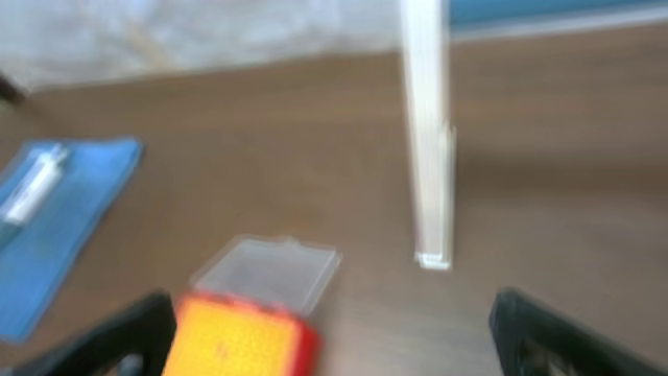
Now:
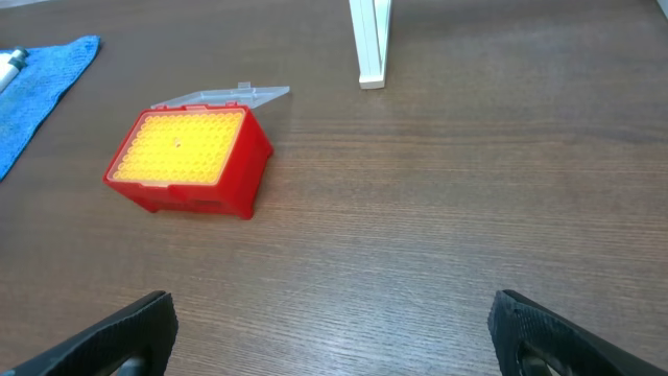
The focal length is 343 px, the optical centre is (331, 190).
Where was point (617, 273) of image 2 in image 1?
out of view
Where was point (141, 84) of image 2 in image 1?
[182, 211]
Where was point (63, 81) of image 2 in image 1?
[105, 194]
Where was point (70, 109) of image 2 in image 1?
[112, 231]
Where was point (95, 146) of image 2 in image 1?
[135, 288]
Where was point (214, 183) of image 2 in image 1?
out of view
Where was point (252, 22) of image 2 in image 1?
[297, 146]
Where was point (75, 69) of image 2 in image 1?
[118, 179]
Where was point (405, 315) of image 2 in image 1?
out of view
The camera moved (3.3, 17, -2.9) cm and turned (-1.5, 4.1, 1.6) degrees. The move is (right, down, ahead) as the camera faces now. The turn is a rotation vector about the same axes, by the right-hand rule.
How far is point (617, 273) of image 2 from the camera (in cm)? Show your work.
In image 1: out of view, so can't triangulate
Estimated depth ≈ 22.2 cm
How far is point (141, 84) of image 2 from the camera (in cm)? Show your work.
In image 1: (182, 211)
Lens distortion: small
Corrected for the turn = (182, 211) rotated by (1.5, -4.1, -1.6) degrees = (153, 207)
Disparity in y = 207 − 84 = 123 px
Pixels from centre = 207 − 190 = 17 px
Depth = (focal length × move down − pixels from centre × move ahead) / disparity = (343 × 17 − 17 × (-2.9)) / 123 = (5831 − (-49.3)) / 123 = 5880.3 / 123 = 47.8 cm
